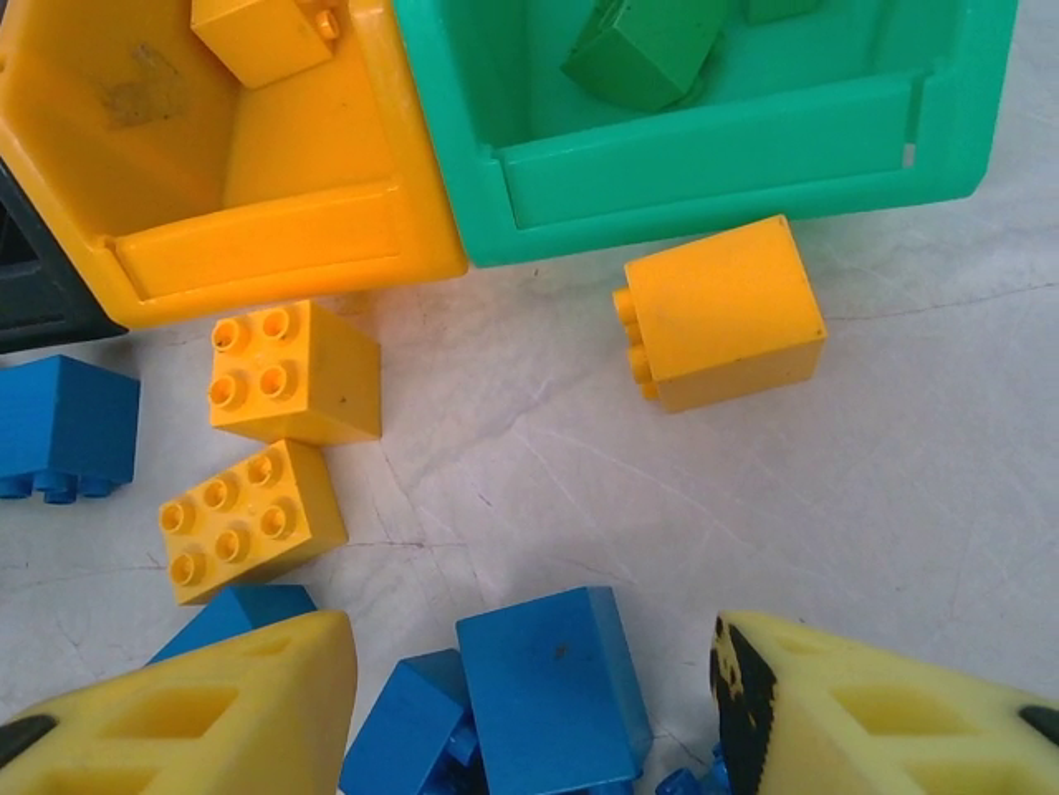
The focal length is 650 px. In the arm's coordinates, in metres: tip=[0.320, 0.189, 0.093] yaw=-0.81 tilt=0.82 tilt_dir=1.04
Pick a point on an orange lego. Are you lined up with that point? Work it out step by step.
Orange lego: at (295, 373)
Spot straight below the gripper: (598, 634)
Error right in the image ≈ -0.077 m
Error up in the image ≈ 0.065 m
Image right, in the arm's axes = (cos(yaw), sin(yaw)) = (cos(-0.81), sin(-0.81)) = (0.689, -0.724)
Image up, in the arm's axes = (-sin(yaw), cos(yaw)) = (0.724, 0.689)
Move = error right · image right + error up · image up = -0.077 · (0.689, -0.724) + 0.065 · (0.724, 0.689) = (-0.006, 0.101) m
Goal = tip + move = (0.320, 0.189) + (-0.006, 0.101) = (0.314, 0.290) m
Distance to move = √((-0.006)² + 0.101²) = 0.101 m
Lined up (within 0.02 m)? 0.101 ≥ 0.02, so no
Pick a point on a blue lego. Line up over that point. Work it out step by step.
Blue lego: at (68, 409)
Spot straight below the gripper: (598, 634)
Error right in the image ≈ -0.172 m
Error up in the image ≈ 0.069 m
Image right, in the arm's axes = (cos(yaw), sin(yaw)) = (cos(-0.81), sin(-0.81)) = (0.689, -0.724)
Image up, in the arm's axes = (-sin(yaw), cos(yaw)) = (0.724, 0.689)
Move = error right · image right + error up · image up = -0.172 · (0.689, -0.724) + 0.069 · (0.724, 0.689) = (-0.069, 0.172) m
Goal = tip + move = (0.320, 0.189) + (-0.069, 0.172) = (0.251, 0.361) m
Distance to move = √((-0.069)² + 0.172²) = 0.185 m
Lined up before moving (within 0.02 m)? 0.185 ≥ 0.02, so no
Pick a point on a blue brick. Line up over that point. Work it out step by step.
Blue brick: at (244, 608)
Spot straight below the gripper: (598, 634)
Error right in the image ≈ -0.092 m
Error up in the image ≈ 0.006 m
Image right, in the arm's axes = (cos(yaw), sin(yaw)) = (cos(-0.81), sin(-0.81)) = (0.689, -0.724)
Image up, in the arm's axes = (-sin(yaw), cos(yaw)) = (0.724, 0.689)
Move = error right · image right + error up · image up = -0.092 · (0.689, -0.724) + 0.006 · (0.724, 0.689) = (-0.059, 0.071) m
Goal = tip + move = (0.320, 0.189) + (-0.059, 0.071) = (0.261, 0.260) m
Distance to move = √((-0.059)² + 0.071²) = 0.092 m
Lined up before moving (within 0.02 m)? 0.092 ≥ 0.02, so no
